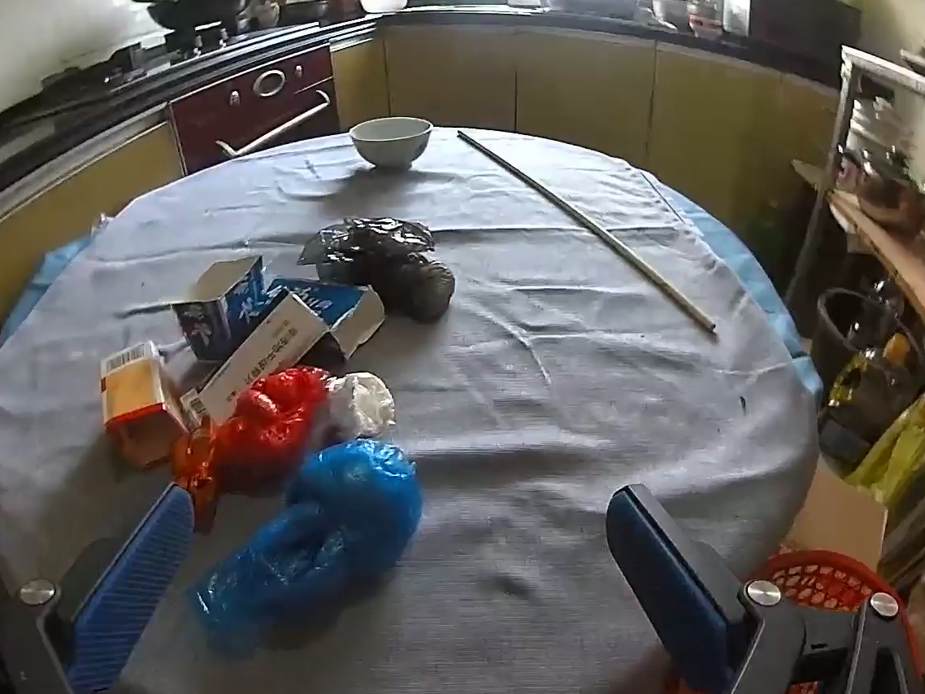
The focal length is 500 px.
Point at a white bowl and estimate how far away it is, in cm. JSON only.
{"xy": [390, 141], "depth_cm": 62.1}
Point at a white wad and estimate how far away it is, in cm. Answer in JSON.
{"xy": [364, 400], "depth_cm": 31.4}
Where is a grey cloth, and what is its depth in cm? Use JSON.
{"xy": [551, 384], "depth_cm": 34.4}
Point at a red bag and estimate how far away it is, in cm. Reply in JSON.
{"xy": [267, 425], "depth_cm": 28.8}
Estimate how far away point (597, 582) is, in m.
0.228
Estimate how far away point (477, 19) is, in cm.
127.7
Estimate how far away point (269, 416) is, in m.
0.289
